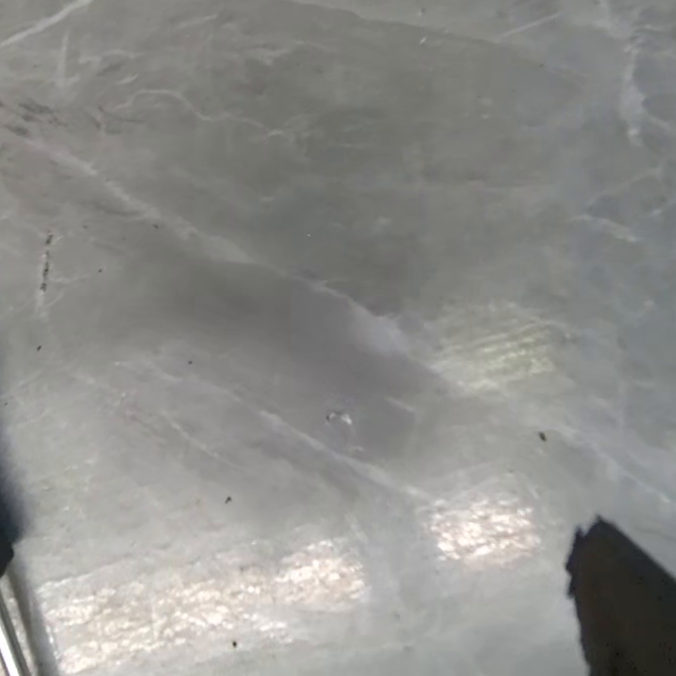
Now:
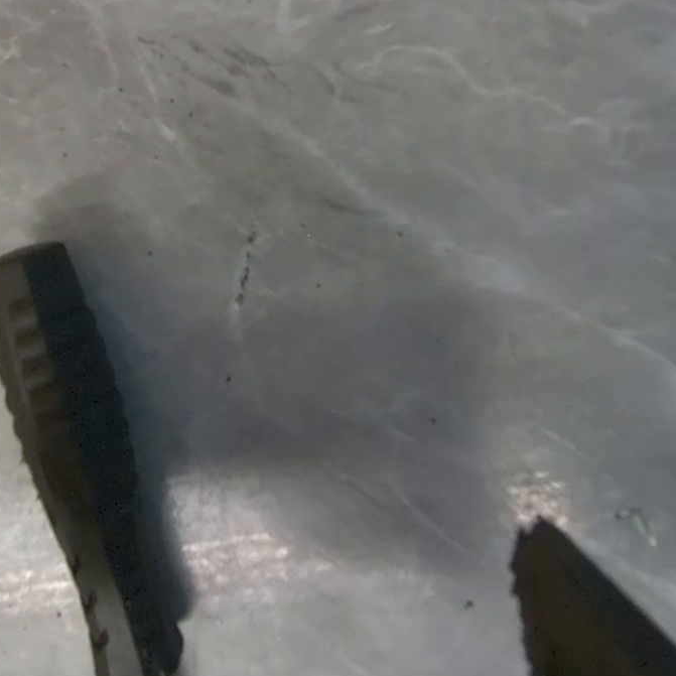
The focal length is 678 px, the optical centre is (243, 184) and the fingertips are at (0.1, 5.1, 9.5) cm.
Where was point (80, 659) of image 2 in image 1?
out of view
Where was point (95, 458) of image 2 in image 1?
out of view
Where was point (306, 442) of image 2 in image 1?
[100, 390]
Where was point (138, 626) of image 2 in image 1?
out of view
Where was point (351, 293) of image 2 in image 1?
[123, 274]
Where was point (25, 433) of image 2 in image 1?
out of view
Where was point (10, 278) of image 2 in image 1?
out of view
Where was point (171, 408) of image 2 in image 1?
out of view
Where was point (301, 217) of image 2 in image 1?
[83, 221]
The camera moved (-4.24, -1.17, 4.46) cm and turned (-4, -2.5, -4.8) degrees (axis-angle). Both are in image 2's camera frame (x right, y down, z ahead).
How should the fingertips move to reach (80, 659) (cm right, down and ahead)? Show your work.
Same point in image 1: out of view, so can't triangulate
Depth by eye ≈ 13.0 cm
Right of the camera ≈ -3.1 cm
Down from the camera ≈ 8.5 cm
From the fingertips = (right, down, depth) − fingertips = (-3.1, 8.5, 13.0) − (0.1, 5.1, 9.5) = (-3.2, 3.4, 3.5) cm
Between the fingers? no
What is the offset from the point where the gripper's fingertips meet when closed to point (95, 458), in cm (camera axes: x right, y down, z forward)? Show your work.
Same point in image 1: out of view, so can't triangulate
Depth by eye ≈ 11.6 cm
Right of the camera ≈ -2.5 cm
Down from the camera ≈ 4.4 cm
From the fingertips = (right, down, depth) − fingertips = (-2.5, 4.4, 11.6) − (0.1, 5.1, 9.5) = (-2.6, -0.7, 2.1) cm
Between the fingers? no
